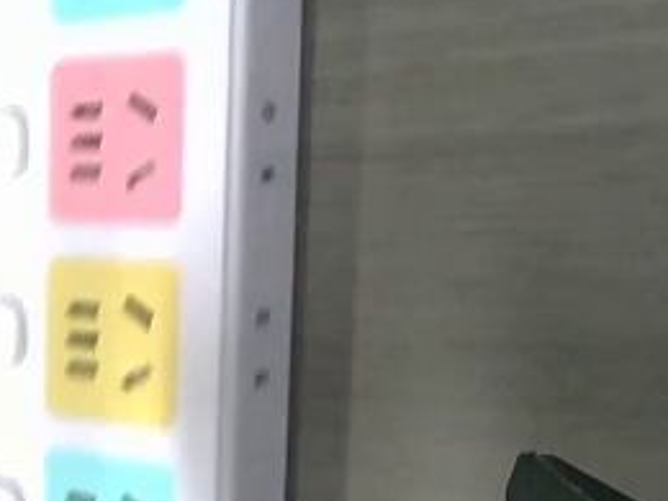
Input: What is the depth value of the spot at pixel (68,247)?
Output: about 0.210 m
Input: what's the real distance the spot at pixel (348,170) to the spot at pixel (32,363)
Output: about 0.080 m
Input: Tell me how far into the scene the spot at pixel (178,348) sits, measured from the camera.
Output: about 0.199 m
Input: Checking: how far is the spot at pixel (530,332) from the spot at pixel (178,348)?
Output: about 0.070 m
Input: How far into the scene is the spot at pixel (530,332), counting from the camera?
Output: about 0.203 m
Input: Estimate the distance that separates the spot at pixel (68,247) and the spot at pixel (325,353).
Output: about 0.060 m
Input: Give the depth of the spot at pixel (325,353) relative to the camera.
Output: about 0.220 m
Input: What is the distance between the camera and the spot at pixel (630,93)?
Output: about 0.196 m
